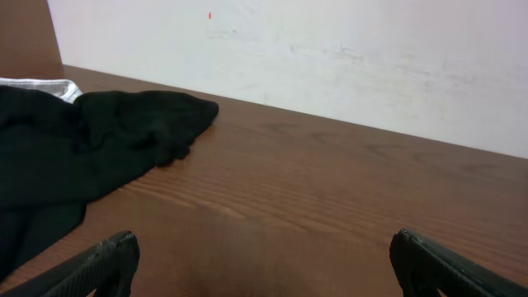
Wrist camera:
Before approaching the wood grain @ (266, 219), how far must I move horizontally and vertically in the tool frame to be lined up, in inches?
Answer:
Shift 0.1in right and 5.9in down.
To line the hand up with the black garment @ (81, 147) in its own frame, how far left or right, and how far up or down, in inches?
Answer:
Move 9.1in left and 2.9in down.
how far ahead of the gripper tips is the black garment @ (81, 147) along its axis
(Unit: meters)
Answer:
About 0.230m along the axis.
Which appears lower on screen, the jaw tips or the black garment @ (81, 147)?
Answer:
The jaw tips are lower in the shot.
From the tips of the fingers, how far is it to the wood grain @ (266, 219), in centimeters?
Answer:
Around 23.9cm, I'd say.
